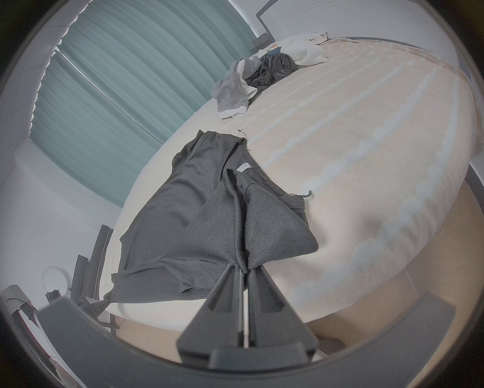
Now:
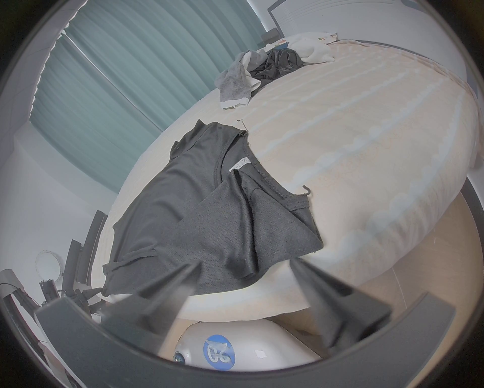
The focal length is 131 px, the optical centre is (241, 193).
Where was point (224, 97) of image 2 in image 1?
[222, 107]
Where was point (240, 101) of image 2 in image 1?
[238, 110]
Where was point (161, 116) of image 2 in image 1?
[161, 129]
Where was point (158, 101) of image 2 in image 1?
[157, 114]
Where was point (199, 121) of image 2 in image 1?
[199, 131]
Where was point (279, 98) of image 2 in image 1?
[277, 105]
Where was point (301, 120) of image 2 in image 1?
[302, 127]
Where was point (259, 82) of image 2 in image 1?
[255, 90]
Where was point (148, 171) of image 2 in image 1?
[151, 185]
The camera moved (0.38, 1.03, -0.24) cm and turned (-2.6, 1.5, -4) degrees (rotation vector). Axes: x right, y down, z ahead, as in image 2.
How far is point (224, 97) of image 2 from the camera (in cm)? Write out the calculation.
In image 1: (222, 107)
Lens distortion: too large to triangulate
Estimated depth ≈ 36.2 cm
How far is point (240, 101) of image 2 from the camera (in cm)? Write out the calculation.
In image 1: (238, 110)
Lens distortion: too large to triangulate
Estimated depth ≈ 32.9 cm
